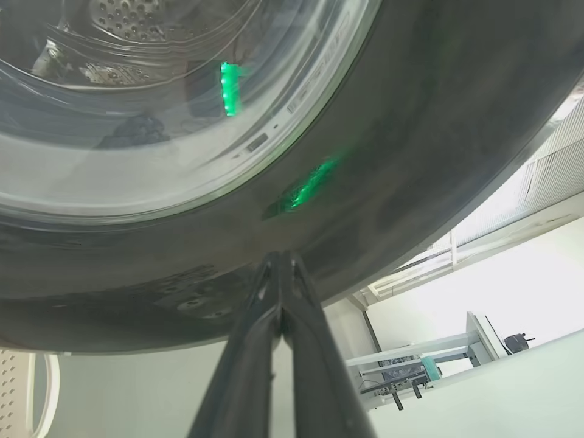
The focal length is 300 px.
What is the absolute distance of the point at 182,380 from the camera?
67.5 cm

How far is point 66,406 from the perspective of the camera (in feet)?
1.405

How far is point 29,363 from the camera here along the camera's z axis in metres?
0.341

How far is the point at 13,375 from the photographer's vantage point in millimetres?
337
